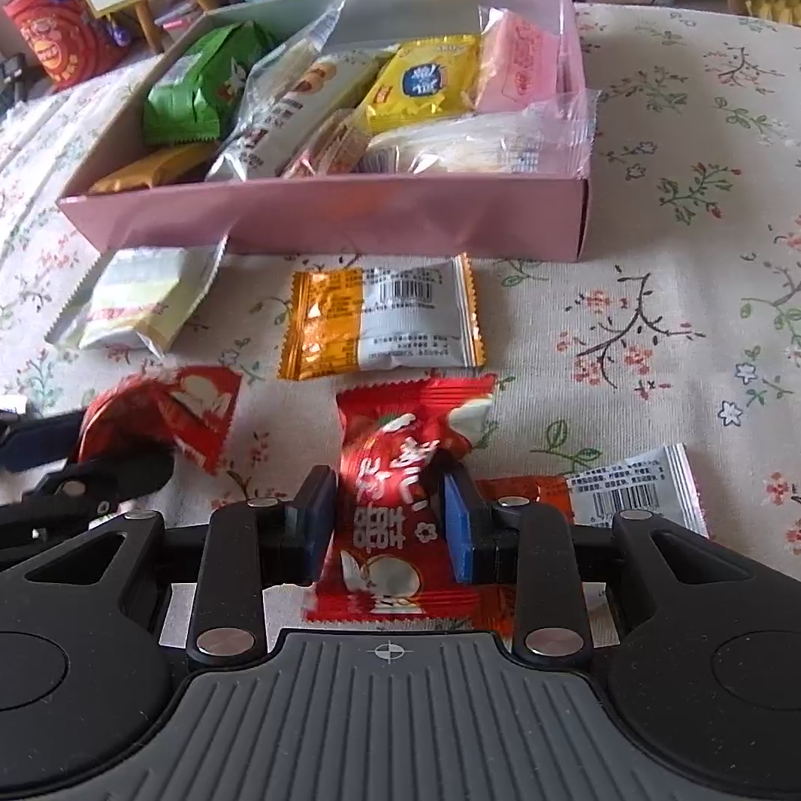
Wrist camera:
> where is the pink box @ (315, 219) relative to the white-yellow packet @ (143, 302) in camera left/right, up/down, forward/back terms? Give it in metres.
Right by 0.078 meters; up by 0.032 meters; back by 0.006 meters.
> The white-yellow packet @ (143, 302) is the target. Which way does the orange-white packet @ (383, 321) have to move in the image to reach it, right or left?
Left.
